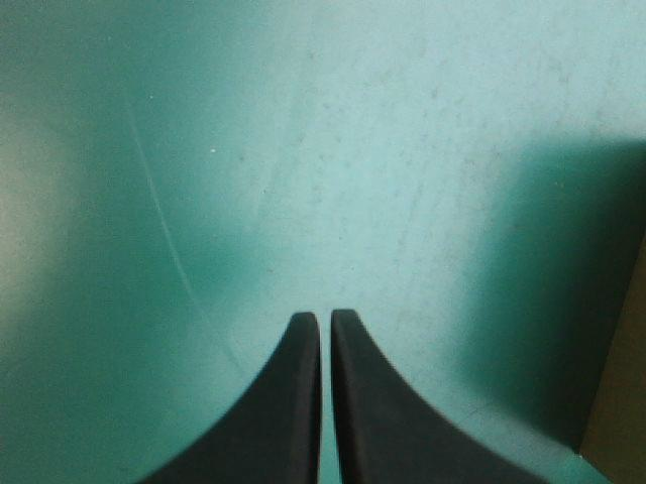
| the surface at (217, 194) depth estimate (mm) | 209 |
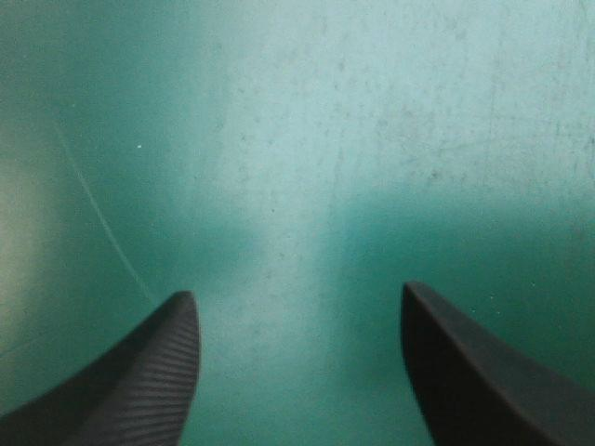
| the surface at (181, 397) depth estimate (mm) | 104 |
